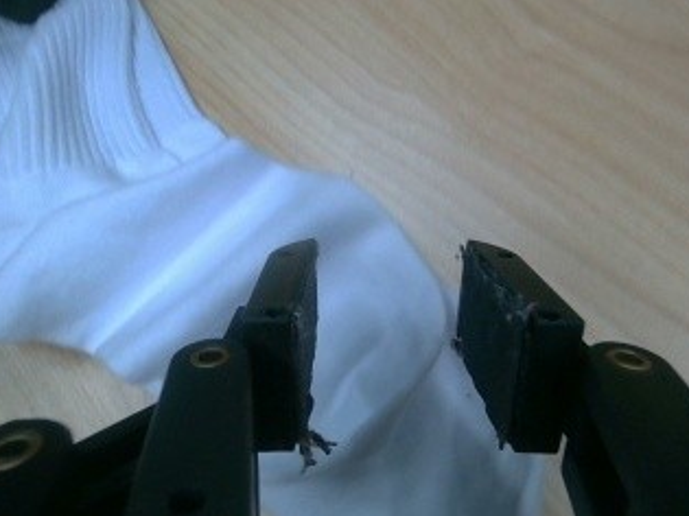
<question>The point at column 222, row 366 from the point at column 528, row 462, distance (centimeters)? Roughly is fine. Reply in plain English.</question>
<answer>The real-world distance between the point at column 222, row 366 and the point at column 528, row 462 is approximately 10 centimeters.</answer>
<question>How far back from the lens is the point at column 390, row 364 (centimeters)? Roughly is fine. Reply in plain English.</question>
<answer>Looking through the camera, the point at column 390, row 364 is about 14 centimeters away.</answer>
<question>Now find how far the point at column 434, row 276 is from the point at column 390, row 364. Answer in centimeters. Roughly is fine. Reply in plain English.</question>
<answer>The Euclidean distance from the point at column 390, row 364 to the point at column 434, row 276 measures 3 centimeters.</answer>
